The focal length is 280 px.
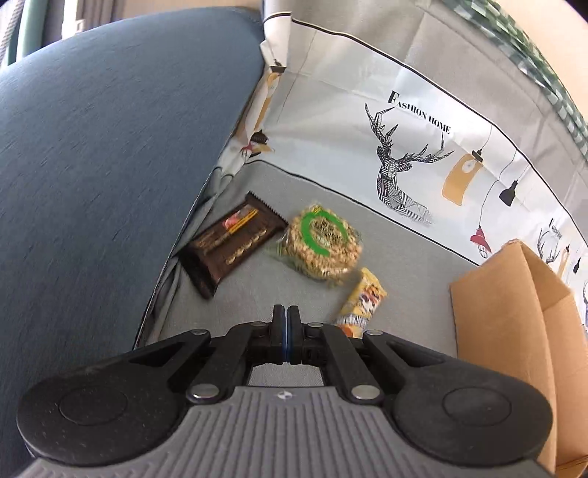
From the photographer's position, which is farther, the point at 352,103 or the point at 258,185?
the point at 352,103

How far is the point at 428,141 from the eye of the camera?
1.343ft

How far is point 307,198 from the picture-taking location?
1.123 feet

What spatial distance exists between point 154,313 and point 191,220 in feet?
0.33

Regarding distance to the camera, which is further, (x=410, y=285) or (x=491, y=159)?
(x=491, y=159)

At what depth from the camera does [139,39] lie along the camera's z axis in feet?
0.42

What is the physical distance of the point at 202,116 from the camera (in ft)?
0.57

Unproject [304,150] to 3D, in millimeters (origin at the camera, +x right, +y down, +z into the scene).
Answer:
(28, -147, 408)

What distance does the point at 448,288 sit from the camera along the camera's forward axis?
35.3 cm

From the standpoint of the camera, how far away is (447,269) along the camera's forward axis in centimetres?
37.7

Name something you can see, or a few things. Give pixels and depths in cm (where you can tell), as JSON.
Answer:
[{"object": "open cardboard box", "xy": [515, 331], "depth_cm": 21.5}, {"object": "green ring", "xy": [323, 244]}, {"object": "brown chocolate bar", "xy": [233, 242], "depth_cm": 24.8}, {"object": "blue armrest", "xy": [92, 165], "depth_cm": 8.7}, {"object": "white deer-print cover", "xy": [404, 154], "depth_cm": 43.6}, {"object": "yellow snack bar", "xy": [362, 303], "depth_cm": 25.1}]

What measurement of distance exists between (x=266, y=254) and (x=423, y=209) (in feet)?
1.07

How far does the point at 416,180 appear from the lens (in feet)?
1.50

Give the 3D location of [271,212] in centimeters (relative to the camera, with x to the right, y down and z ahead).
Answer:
(-1.6, -3.5, 29.1)

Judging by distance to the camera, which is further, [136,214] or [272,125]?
[272,125]

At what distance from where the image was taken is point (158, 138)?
127mm

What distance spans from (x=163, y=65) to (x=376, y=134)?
358 mm

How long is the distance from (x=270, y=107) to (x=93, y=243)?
39.1cm
